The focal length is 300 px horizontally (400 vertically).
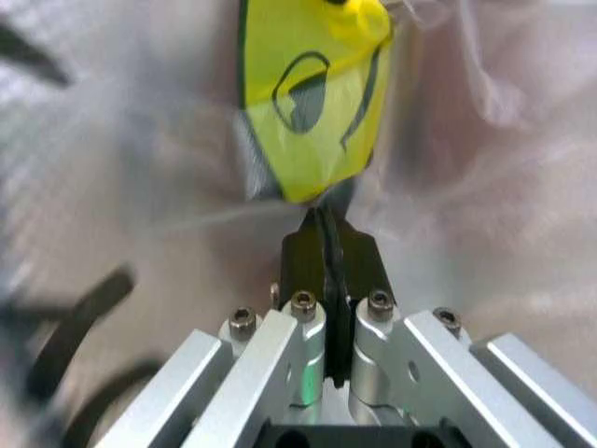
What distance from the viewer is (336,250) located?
0.113 metres
